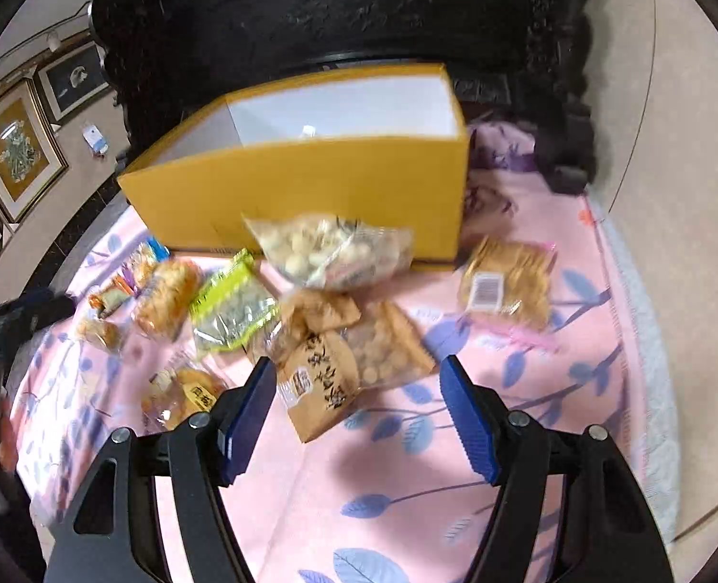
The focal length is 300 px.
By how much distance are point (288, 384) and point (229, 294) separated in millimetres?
92

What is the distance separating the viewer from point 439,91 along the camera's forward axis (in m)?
0.288

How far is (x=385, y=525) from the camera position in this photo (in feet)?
0.429

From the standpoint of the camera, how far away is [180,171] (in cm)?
19.1

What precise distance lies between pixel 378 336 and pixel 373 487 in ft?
0.314

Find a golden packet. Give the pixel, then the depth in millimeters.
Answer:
(506, 284), 186 millimeters

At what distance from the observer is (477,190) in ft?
0.981

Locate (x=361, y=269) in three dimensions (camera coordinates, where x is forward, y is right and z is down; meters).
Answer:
(0.188, 0.002, -0.014)

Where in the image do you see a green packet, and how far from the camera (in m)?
(229, 307), 0.212 m

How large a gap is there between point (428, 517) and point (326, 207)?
0.213m

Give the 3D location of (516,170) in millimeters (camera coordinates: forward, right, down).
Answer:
(320, 206, -157)

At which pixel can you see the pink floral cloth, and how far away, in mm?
(411, 499), 139 mm

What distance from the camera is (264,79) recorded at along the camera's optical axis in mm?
392

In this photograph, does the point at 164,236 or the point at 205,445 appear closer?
the point at 205,445

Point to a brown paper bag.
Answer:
[329, 355]

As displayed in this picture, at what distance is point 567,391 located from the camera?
0.159m

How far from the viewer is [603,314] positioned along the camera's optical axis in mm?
186

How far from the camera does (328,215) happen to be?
191 mm

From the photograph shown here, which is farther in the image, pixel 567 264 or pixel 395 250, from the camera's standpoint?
pixel 567 264

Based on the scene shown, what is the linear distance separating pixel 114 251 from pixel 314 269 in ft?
1.306

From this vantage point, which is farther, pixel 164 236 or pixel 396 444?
pixel 164 236
